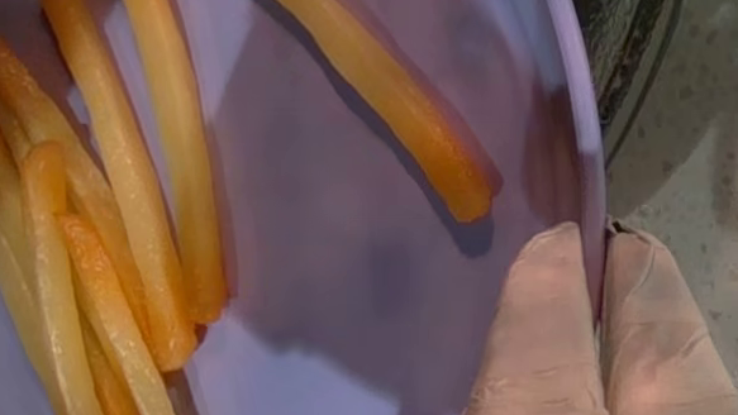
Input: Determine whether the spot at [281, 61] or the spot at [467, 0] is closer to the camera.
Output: The spot at [467, 0].
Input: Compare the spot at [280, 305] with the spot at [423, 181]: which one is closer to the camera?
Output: The spot at [423, 181].
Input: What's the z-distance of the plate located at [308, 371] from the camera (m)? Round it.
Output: 0.20 metres.
